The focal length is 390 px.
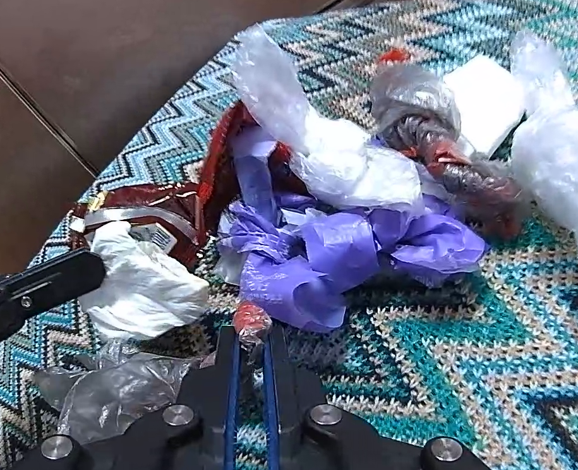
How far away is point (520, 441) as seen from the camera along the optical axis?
10.0cm

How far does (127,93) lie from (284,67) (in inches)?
14.89

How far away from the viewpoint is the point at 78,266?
153mm

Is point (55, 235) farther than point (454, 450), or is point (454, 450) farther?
point (55, 235)

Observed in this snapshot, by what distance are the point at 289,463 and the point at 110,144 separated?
49.5 cm

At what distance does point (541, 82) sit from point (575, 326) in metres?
0.12

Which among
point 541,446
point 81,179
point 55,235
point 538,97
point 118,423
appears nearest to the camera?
point 541,446

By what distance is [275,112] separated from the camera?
6.35 inches

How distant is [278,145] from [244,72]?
3.5 cm

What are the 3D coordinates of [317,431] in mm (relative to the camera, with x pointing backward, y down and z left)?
(-75, 41, -7)

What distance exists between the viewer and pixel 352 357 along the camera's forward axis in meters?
0.15

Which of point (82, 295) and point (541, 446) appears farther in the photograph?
point (82, 295)

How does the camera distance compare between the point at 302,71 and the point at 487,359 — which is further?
the point at 302,71

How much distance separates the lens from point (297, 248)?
0.16m

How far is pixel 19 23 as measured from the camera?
33.1cm

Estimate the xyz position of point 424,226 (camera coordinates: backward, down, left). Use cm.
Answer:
(-13.9, -0.3, -5.1)

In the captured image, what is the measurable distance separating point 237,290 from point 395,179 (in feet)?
0.33

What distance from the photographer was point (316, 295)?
14.3 cm

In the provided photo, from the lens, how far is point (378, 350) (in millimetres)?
146

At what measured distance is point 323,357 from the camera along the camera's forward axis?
154mm

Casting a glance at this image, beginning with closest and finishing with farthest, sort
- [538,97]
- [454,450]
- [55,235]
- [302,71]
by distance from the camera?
1. [454,450]
2. [538,97]
3. [302,71]
4. [55,235]

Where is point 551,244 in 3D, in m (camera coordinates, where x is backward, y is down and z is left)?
(-0.137, 0.003, -0.111)
